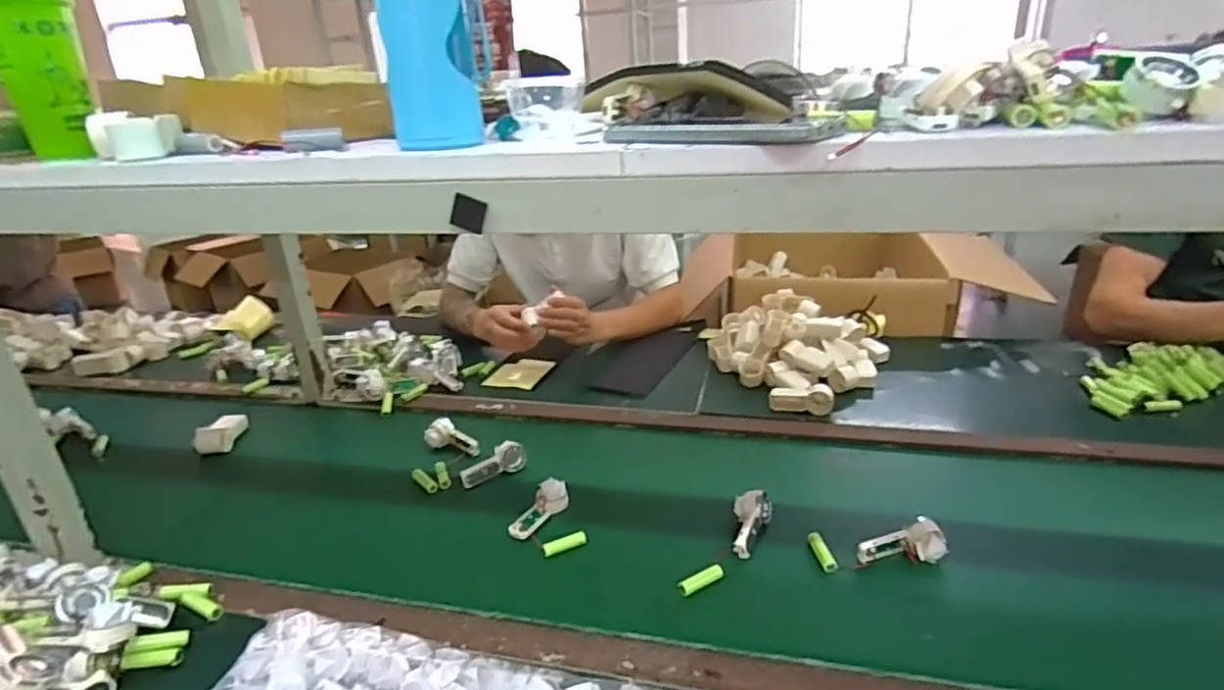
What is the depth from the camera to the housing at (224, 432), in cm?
101.8
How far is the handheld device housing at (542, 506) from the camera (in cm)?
78.3
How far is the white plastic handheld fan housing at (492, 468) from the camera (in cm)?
88.7
